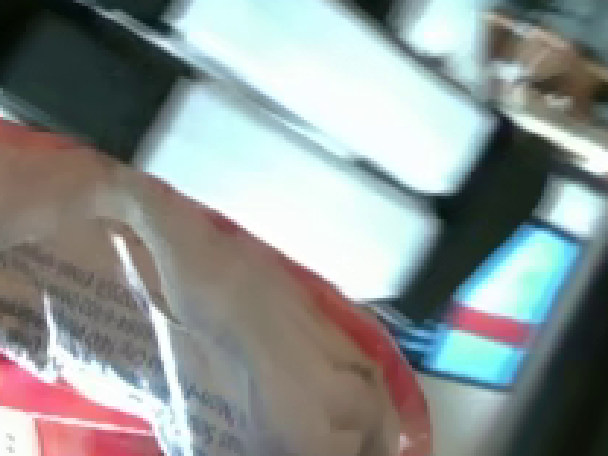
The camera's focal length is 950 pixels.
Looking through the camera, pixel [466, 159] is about 0.48 m away.
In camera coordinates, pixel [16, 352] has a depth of 0.09 m.
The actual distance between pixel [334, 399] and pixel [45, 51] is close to 0.28 m.
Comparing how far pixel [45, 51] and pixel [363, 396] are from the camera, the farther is pixel [45, 51].
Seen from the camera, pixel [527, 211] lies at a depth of 0.51 m.
